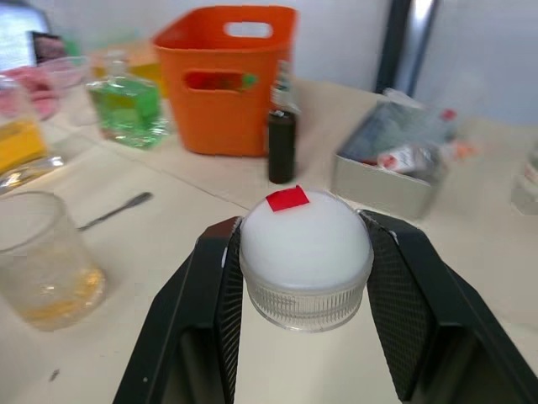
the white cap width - 3 centimetres.
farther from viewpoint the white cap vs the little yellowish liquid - The little yellowish liquid.
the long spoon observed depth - 39 centimetres.
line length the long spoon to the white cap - 36 centimetres.
